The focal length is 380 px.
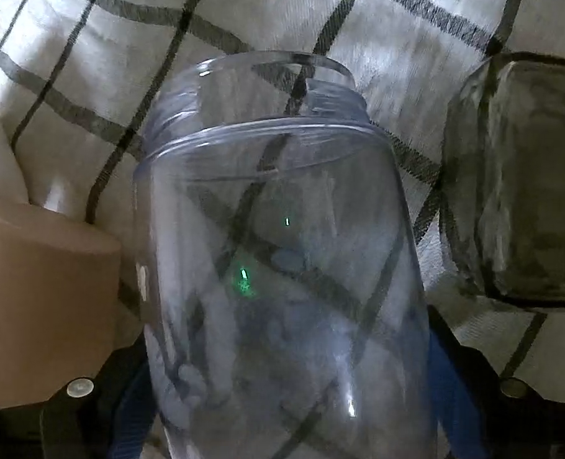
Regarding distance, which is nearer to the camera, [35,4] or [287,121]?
[287,121]

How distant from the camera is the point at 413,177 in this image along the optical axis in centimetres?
11.9

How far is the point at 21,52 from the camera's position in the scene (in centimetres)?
15.1

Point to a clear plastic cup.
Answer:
(284, 281)

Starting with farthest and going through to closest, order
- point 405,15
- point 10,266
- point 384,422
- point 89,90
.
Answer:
point 89,90 → point 405,15 → point 10,266 → point 384,422

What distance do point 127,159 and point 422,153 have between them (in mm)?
108

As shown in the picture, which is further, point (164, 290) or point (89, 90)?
point (89, 90)

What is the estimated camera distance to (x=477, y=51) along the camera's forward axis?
11.1 centimetres

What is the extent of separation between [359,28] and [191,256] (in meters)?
0.100

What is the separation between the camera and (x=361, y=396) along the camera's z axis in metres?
0.064

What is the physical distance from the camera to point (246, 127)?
0.068 m

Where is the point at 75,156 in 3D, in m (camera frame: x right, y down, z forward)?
(-0.088, -0.030, 0.144)

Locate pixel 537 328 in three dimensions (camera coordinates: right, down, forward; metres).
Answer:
(0.091, 0.037, 0.112)

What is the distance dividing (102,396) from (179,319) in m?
0.031

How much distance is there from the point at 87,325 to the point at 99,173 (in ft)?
0.207

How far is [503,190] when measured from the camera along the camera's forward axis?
0.223 ft

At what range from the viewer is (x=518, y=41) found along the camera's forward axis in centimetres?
10.6

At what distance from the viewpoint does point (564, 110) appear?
0.206 ft
